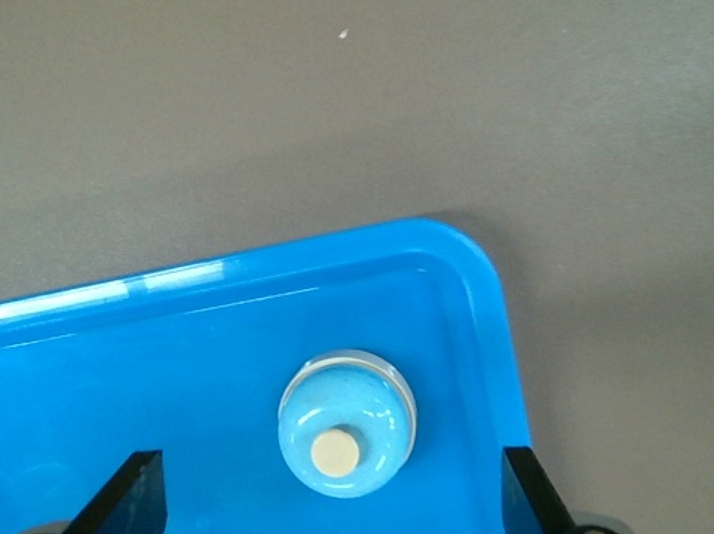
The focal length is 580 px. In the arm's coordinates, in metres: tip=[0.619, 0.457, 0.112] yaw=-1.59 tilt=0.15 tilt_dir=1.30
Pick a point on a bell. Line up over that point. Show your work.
Bell: at (345, 423)
Spot straight below the gripper: (373, 369)
Error right in the image: about -0.010 m
Error up in the image: about -0.018 m
Image right, in the arm's axes = (cos(yaw), sin(yaw)) = (cos(-1.59), sin(-1.59)) = (-0.019, -1.000)
Image up, in the arm's axes = (-sin(yaw), cos(yaw)) = (1.000, -0.019)
Move = error right * image right + error up * image up = -0.010 * (-0.019, -1.000) + (-0.018) * (1.000, -0.019) = (-0.018, 0.010) m
Goal = tip + move = (0.619, 0.457) + (-0.018, 0.010) = (0.601, 0.467) m
Distance to move = sqrt((-0.018)^2 + 0.010^2) = 0.021 m
Lined up before the move (within 0.02 m)? 0.021 >= 0.02, so no
